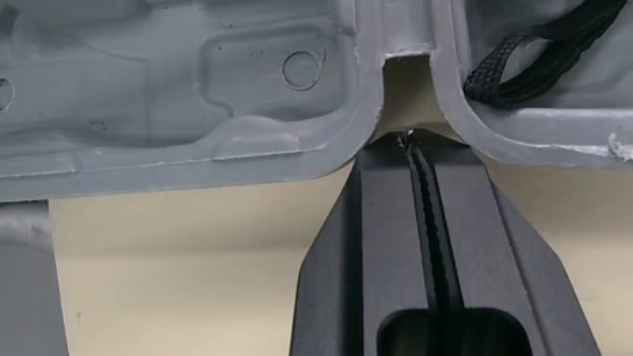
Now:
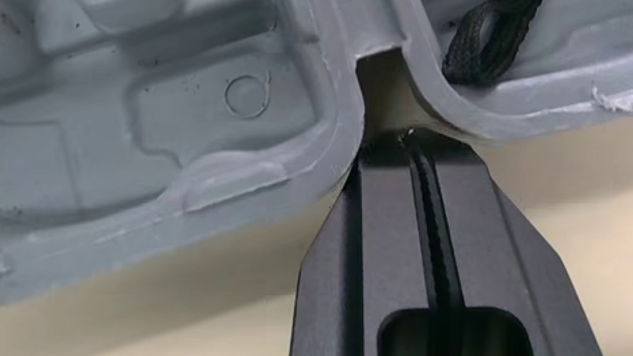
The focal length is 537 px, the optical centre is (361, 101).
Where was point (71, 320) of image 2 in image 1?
[124, 223]
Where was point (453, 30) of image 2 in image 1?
[494, 47]
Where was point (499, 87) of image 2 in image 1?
[520, 112]
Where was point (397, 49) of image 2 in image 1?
[427, 56]
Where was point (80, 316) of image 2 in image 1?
[131, 222]
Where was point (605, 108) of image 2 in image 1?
[617, 157]
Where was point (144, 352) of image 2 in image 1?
[172, 265]
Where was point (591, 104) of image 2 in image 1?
[606, 149]
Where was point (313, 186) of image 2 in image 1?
[320, 163]
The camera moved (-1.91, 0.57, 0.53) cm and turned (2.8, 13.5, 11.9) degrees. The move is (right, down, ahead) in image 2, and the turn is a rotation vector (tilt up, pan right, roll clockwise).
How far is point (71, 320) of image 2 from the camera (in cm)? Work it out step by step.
Match in image 1: (124, 223)
Lens distortion: small
Without the rotation = (124, 223) rotated by (-2.8, -13.5, -11.9) degrees = (-12, 339)
Shift in x = -12 - 71 = -83 px
Pixels from centre = -12 - 361 = -373 px
Depth = (focal length * move right - pixels from centre * move ahead) / shift = (537 * (-1.91) - (-373) * 0.53) / (-83) = (-1025.67 - (-197.69)) / (-83) = -827.98 / (-83) = 10.0 cm
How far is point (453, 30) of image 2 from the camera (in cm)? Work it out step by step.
Match in image 1: (494, 47)
Lens distortion: small
Without the rotation = (494, 47) rotated by (-2.8, -13.5, -11.9) degrees = (355, 62)
Shift in x = 355 - 453 = -98 px
Pixels from centre = 355 - 361 = -6 px
Depth = (focal length * move right - pixels from centre * move ahead) / shift = (537 * (-1.91) - (-6) * 0.53) / (-98) = (-1025.67 - (-3.18)) / (-98) = -1022.49 / (-98) = 10.4 cm
